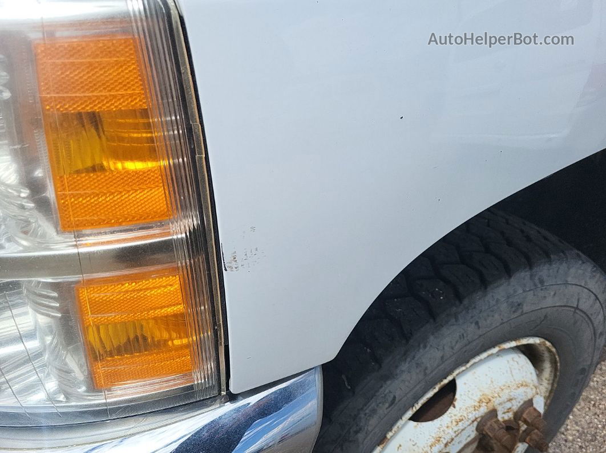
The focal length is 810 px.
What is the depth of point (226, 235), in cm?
61.6
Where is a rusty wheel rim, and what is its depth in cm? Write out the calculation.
Pixel: (481, 404)
Opposite edges: (374, 451), (558, 362)
Size in the image = √((558 − 374)² + (451 − 362)²) = 204 px
Physical size ≈ 21.3 cm
Distance = focal length × physical size / size in the image = 810 × 21.3 / 204 = 84.6 cm
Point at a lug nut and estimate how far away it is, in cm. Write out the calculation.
Pixel: (498, 432)
Opposite edges: (482, 417), (514, 447)
Size in the image = √((514 − 482)² + (447 − 417)²) = 44 px
Physical size ≈ 4.6 cm
Distance = focal length × physical size / size in the image = 810 × 4.6 / 44 = 84.7 cm
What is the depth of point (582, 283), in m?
0.874
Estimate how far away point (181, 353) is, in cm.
65.7
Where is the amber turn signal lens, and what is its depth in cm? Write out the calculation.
Pixel: (99, 134)
Opposite edges: (79, 39), (121, 224)
Size in the image = √((121 − 79)² + (224 − 39)²) = 190 px
Physical size ≈ 13.8 cm
Distance = focal length × physical size / size in the image = 810 × 13.8 / 190 = 58.8 cm
